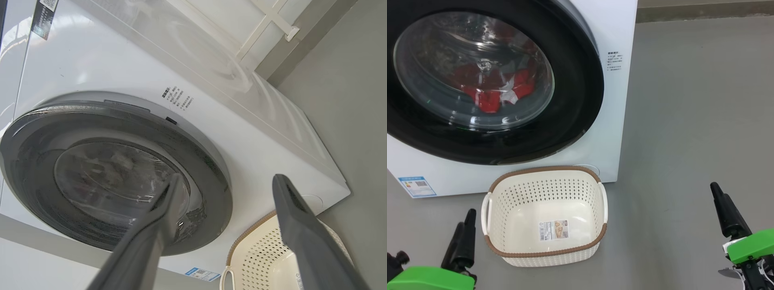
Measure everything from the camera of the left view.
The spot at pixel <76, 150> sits 50.2cm from the camera.
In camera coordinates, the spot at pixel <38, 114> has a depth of 39.1cm.
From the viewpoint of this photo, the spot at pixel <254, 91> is 60.1cm away.
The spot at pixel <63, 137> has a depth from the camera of 44.6cm.
